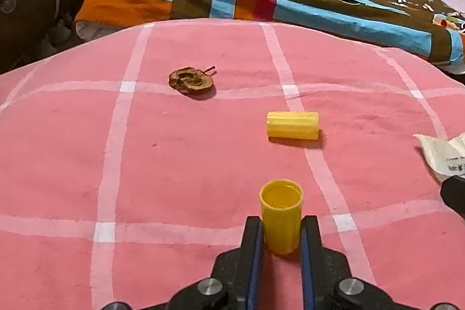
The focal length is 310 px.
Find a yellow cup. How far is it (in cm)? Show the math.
Position in the image: (280, 197)
Edges: (262, 217), (301, 217)
Size in pixels = 301 − 262 = 39 px
Real size ≈ 1.4 cm
Depth = focal length × real size ÷ size in pixels = 310 × 1.4 ÷ 39 = 11.1 cm
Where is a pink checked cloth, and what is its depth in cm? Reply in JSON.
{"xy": [98, 185], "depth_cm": 12.6}
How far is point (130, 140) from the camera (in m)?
0.15
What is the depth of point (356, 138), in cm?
18.1
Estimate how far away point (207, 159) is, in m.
0.15
